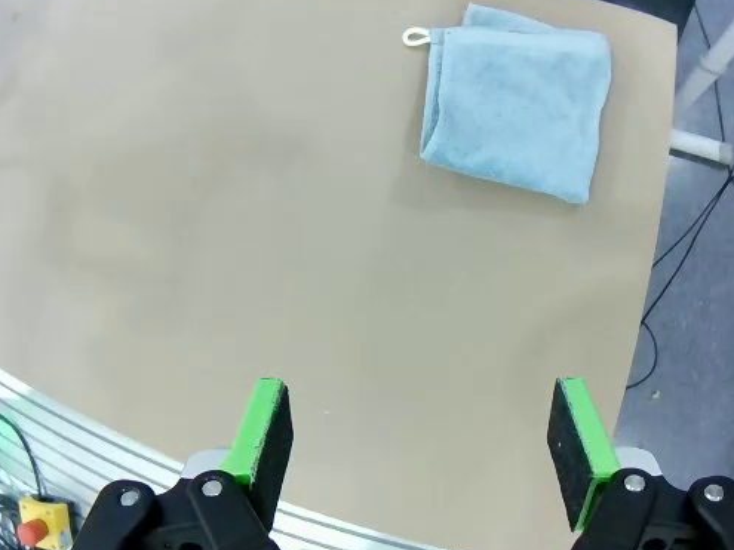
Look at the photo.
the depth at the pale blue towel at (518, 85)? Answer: 0.501 metres
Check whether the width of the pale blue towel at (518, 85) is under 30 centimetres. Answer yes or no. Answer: yes
